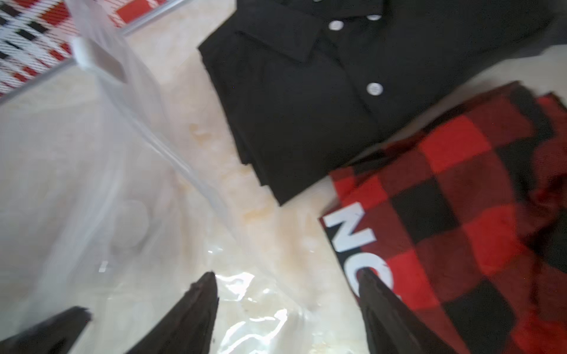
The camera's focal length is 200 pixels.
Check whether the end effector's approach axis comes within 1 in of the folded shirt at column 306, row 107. no
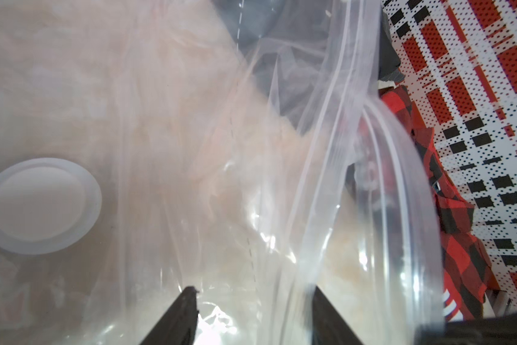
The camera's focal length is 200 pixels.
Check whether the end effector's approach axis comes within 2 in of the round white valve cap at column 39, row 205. no
